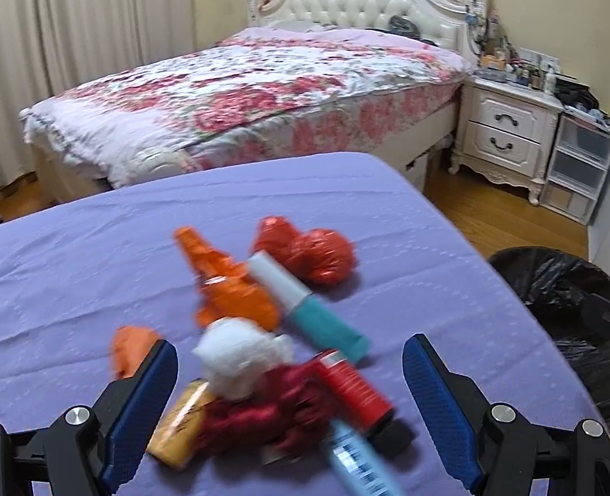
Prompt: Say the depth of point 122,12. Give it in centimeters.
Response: 203.4 centimeters

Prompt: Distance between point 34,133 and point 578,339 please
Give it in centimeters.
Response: 194.1 centimeters

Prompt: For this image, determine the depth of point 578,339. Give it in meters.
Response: 0.354 meters

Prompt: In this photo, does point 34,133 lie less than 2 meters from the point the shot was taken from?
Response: Yes

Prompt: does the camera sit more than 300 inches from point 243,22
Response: No

